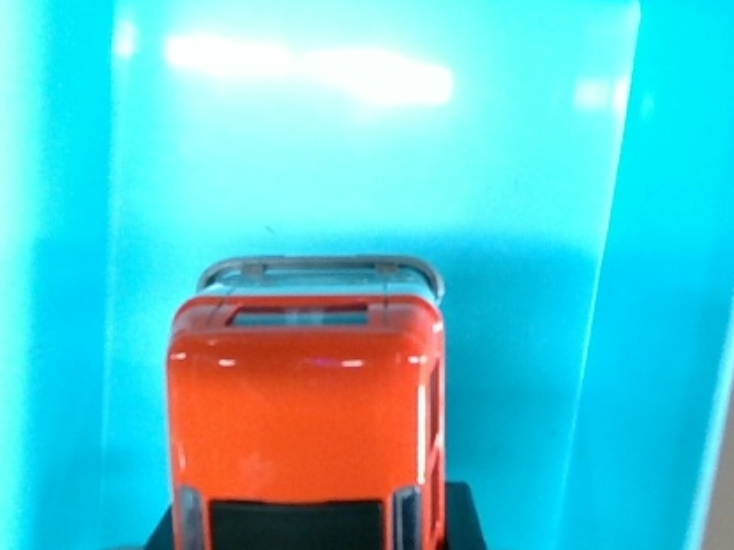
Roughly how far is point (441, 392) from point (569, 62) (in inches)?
8.72

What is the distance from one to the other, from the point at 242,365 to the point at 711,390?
180mm

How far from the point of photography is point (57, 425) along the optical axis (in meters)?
0.275

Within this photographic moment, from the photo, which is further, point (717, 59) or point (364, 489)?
point (717, 59)

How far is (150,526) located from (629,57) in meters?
0.306

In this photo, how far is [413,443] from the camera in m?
0.105

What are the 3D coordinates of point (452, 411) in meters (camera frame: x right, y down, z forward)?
(0.040, 0.064, 0.319)

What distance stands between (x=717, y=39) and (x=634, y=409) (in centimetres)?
13.9

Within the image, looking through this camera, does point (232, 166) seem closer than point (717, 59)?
No

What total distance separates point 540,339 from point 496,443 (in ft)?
0.177

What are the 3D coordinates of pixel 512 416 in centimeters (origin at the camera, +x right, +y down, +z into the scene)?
(6.8, 6.6, 31.9)

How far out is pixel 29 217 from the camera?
241 millimetres

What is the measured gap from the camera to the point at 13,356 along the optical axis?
240 millimetres

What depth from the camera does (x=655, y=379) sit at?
252mm

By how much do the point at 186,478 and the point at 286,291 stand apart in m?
0.034

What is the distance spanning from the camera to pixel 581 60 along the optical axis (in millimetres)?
293

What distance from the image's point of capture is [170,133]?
297 mm

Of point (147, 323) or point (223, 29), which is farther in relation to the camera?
point (147, 323)

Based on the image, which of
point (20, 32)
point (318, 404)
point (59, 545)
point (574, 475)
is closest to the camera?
point (318, 404)

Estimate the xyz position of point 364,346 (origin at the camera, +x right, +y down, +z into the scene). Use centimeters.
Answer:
(0.0, 1.1, 10.3)

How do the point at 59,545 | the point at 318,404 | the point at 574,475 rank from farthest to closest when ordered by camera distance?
the point at 574,475 → the point at 59,545 → the point at 318,404

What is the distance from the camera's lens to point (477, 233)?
1.003 feet

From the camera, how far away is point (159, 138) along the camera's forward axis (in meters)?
0.298
